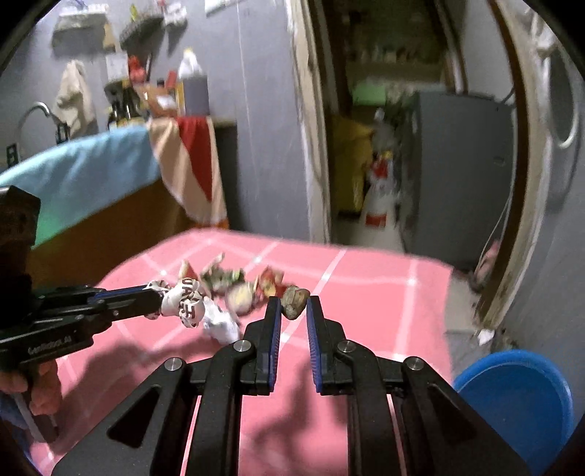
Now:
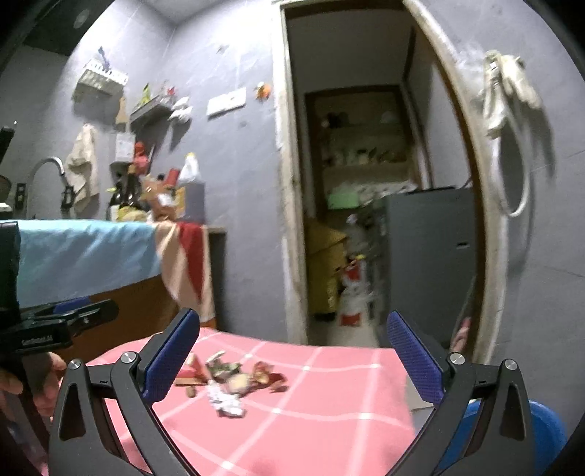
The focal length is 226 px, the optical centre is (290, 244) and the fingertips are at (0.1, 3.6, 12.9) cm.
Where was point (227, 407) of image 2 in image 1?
[220, 334]
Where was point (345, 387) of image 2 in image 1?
[373, 309]
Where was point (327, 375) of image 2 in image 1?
[351, 288]
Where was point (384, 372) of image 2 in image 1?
[422, 292]
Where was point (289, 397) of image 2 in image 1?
[301, 317]
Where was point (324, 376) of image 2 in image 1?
[347, 290]
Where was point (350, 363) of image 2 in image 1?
[380, 273]
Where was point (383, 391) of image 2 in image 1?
[421, 323]
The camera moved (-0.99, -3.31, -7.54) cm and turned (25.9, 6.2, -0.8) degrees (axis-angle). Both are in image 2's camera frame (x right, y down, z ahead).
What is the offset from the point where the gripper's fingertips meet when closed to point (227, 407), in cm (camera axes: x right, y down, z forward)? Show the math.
In image 1: (220, 334)
Lens distortion: too large to triangulate
Depth by eye: about 20.0 cm
Right of the camera: about -7.3 cm
Down from the camera: about 18.7 cm
From the fingertips = (right, down, depth) - fingertips = (-7.3, 18.7, 20.0) - (0.1, 3.6, 12.9) = (-7.4, 15.1, 7.1) cm
Would the fingertips close on that exact spot? no
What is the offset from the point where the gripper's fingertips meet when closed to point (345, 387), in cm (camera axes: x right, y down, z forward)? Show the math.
In image 1: (373, 309)
Lens distortion: too large to triangulate
Depth by eye: about 24.0 cm
Right of the camera: about 7.0 cm
Down from the camera: about 18.4 cm
From the fingertips = (right, down, depth) - fingertips = (7.0, 18.4, 24.0) - (0.1, 3.6, 12.9) = (6.9, 14.8, 11.1) cm
Would the fingertips close on that exact spot? no
